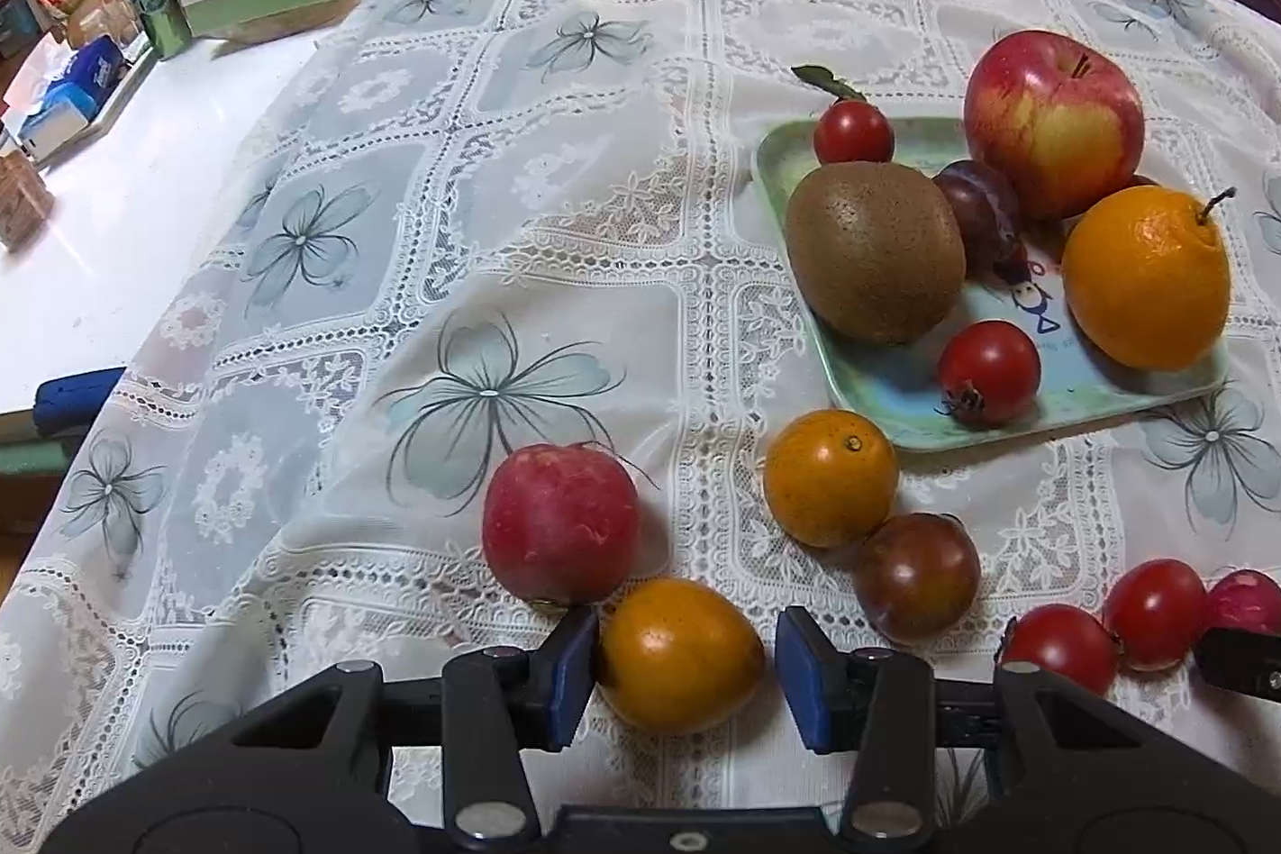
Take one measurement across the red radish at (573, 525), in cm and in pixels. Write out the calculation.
Physical size ≈ 4.0 cm
Endpoints: (482, 525), (641, 525)
Size in pixels = 641 − 482 = 159 px
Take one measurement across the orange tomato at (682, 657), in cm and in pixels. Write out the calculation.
Physical size ≈ 3.6 cm
Endpoints: (682, 578), (682, 734)
Size in pixels = 734 − 578 = 156 px
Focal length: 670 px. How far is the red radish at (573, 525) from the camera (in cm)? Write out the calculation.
Distance = focal length × physical size ÷ size in pixels = 670 × 4.0 ÷ 159 = 16.9 cm
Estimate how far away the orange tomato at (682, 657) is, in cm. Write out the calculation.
Distance = focal length × physical size ÷ size in pixels = 670 × 3.6 ÷ 156 = 15.5 cm
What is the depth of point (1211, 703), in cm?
16.5
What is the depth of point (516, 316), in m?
0.217
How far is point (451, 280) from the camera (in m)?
0.244
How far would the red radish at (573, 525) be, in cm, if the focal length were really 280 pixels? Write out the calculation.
Distance = focal length × physical size ÷ size in pixels = 280 × 4.0 ÷ 159 = 7.0 cm
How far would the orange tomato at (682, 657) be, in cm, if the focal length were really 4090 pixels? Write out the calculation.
Distance = focal length × physical size ÷ size in pixels = 4090 × 3.6 ÷ 156 = 94.4 cm
